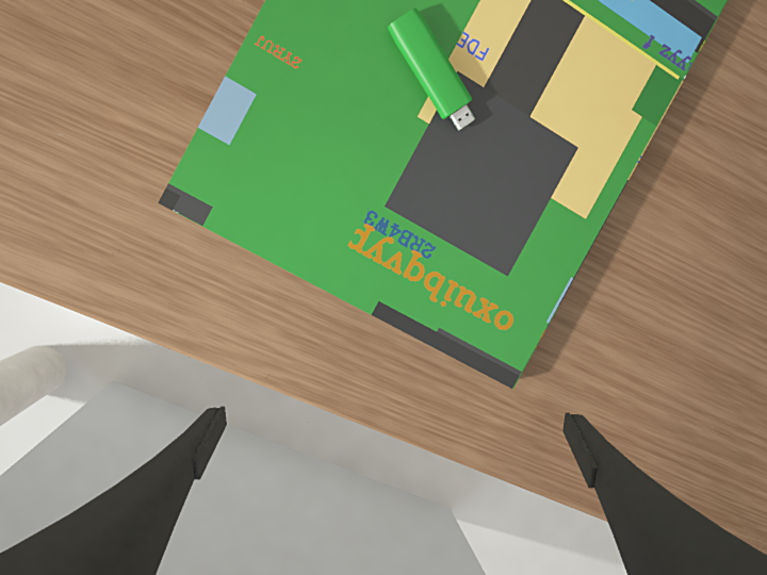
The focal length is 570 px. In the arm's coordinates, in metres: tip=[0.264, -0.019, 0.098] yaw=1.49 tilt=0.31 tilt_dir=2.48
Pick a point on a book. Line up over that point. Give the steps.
Book: pixel (421, 189)
Going straight down, the gripper lands at: (346, 323)
Gap right in the picture ≈ 0.030 m
Gap up in the picture ≈ 0.057 m
Picture right, in the arm's axes = (cos(yaw), sin(yaw)) = (cos(1.49), sin(1.49)) = (0.081, 0.997)
Picture up, in the arm's axes = (-sin(yaw), cos(yaw)) = (-0.997, 0.081)
Move = gap right * picture right + gap up * picture up = 0.030 * (0.081, 0.997) + 0.057 * (-0.997, 0.081) = (-0.054, 0.035) m
Target = tip + move = (0.264, -0.019) + (-0.054, 0.035) = (0.210, 0.016) m
Length of the move = sqrt((-0.054)^2 + 0.035^2) = 0.064 m
Lined up before the move (within 0.02 m)? 0.064 >= 0.02, so no
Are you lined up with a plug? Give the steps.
Plug: pixel (431, 67)
Going straight down, the gripper lands at: (346, 323)
Gap right in the picture ≈ 0.031 m
Gap up in the picture ≈ 0.103 m
Picture right, in the arm's axes = (cos(yaw), sin(yaw)) = (cos(1.49), sin(1.49)) = (0.081, 0.997)
Picture up, in the arm's axes = (-sin(yaw), cos(yaw)) = (-0.997, 0.081)
Move = gap right * picture right + gap up * picture up = 0.031 * (0.081, 0.997) + 0.103 * (-0.997, 0.081) = (-0.100, 0.039) m
Target = tip + move = (0.264, -0.019) + (-0.100, 0.039) = (0.164, 0.020) m
Length of the move = sqrt((-0.100)^2 + 0.039^2) = 0.107 m
Lined up (within 0.02 m)? 0.107 >= 0.02, so no
